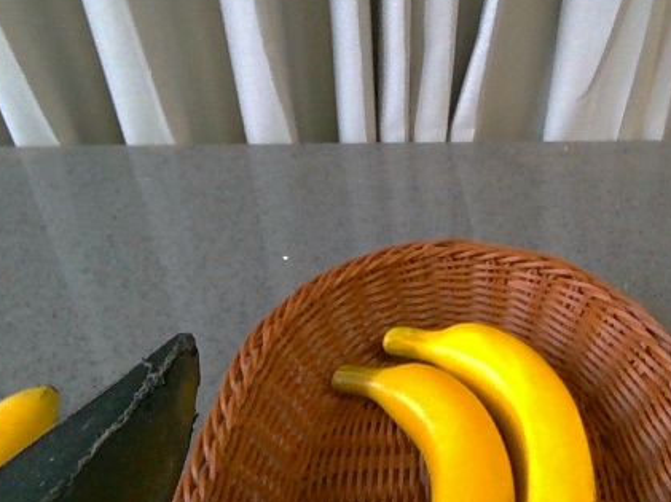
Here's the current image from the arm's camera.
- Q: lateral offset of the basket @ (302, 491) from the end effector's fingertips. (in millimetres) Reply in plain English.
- Seen from the wrist camera, the basket @ (302, 491) is offset from the fingertips by 63 millimetres left.
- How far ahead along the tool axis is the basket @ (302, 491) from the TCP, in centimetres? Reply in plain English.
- The along-axis distance from the fingertips to the basket @ (302, 491) works out to 13 centimetres.
